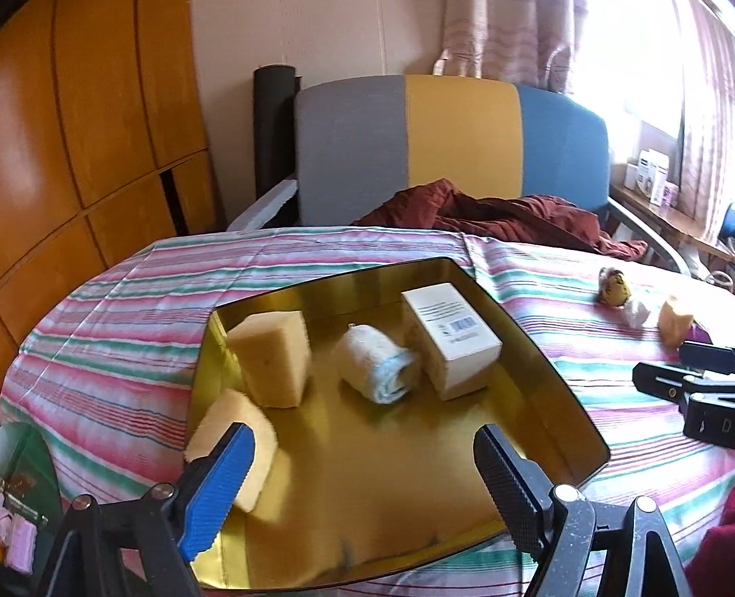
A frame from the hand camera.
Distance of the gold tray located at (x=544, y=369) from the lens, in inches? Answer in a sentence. The range from the camera to the gold tray located at (x=544, y=369) is 8.6in.
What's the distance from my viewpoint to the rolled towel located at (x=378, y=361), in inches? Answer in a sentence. The camera sees the rolled towel located at (x=378, y=361) at a depth of 9.7in.
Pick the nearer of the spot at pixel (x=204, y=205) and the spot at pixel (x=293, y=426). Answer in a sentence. Of the spot at pixel (x=204, y=205) and the spot at pixel (x=293, y=426), the one in front from the camera's view is the spot at pixel (x=293, y=426).
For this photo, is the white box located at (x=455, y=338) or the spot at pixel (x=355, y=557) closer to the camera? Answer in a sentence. Of the white box located at (x=455, y=338) and the spot at pixel (x=355, y=557), the camera is closer to the spot at pixel (x=355, y=557).
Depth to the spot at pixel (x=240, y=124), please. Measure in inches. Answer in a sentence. The depth of the spot at pixel (x=240, y=124) is 46.2in.
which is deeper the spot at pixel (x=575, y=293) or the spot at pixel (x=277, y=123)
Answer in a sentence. In terms of distance to the camera, between the spot at pixel (x=575, y=293) and the spot at pixel (x=277, y=123) the larger belongs to the spot at pixel (x=277, y=123).
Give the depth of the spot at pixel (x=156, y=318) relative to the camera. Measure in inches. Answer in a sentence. Along the camera's viewing axis, the spot at pixel (x=156, y=318) is 15.7in out.
